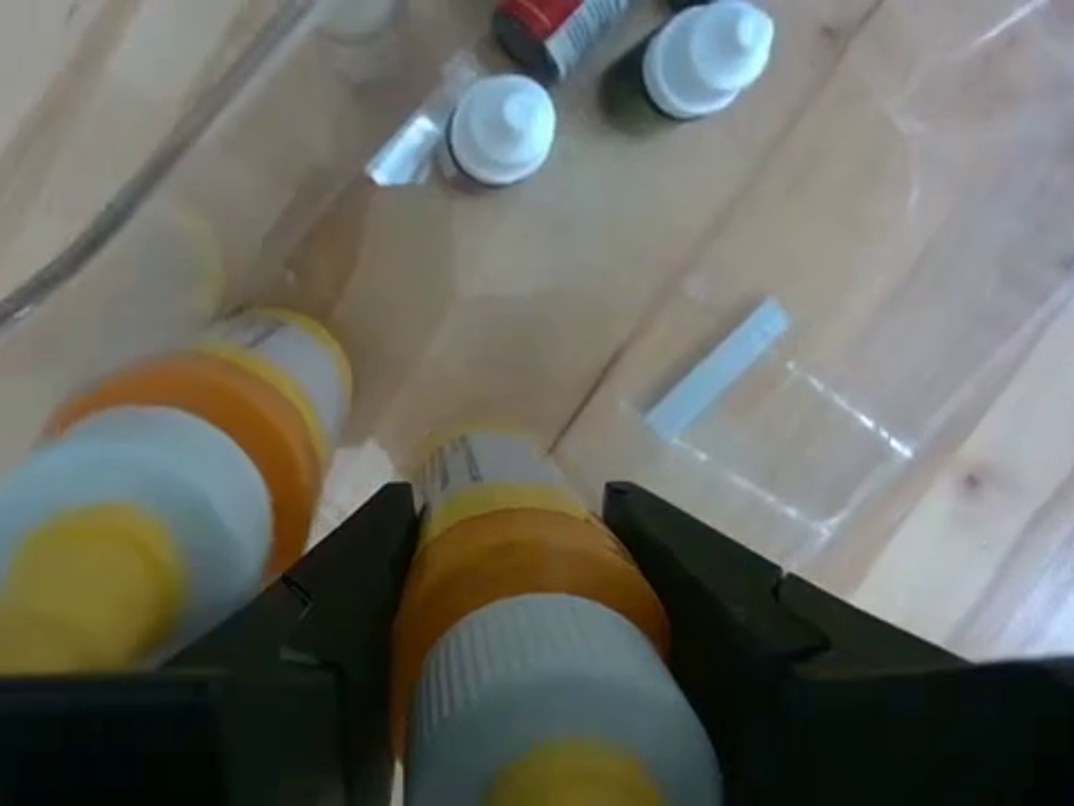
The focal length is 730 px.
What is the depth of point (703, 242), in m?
0.170
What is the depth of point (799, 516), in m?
0.188
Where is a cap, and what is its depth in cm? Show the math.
Pixel: (506, 115)
Endpoints: (503, 75), (503, 184)
Size in the image = 184 - 75 = 109 px
Real size ≈ 1.8 cm
Distance = focal length × real size / size in the image = 730 × 1.8 / 109 = 12.1 cm
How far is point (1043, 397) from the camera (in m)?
0.189
